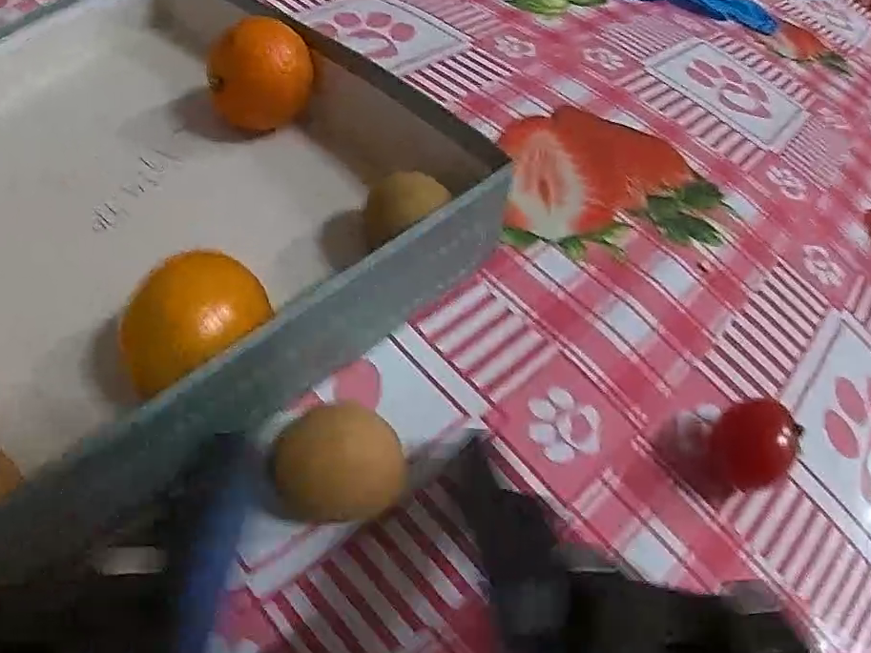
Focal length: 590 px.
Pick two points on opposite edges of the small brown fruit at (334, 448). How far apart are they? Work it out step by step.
Physical size ≈ 2.5 cm
Edge pixels: (334, 400), (334, 523)
Size in the image = 523 - 400 = 123 px
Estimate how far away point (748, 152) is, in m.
0.192
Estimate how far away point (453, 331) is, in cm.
14.9
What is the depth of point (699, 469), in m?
0.122
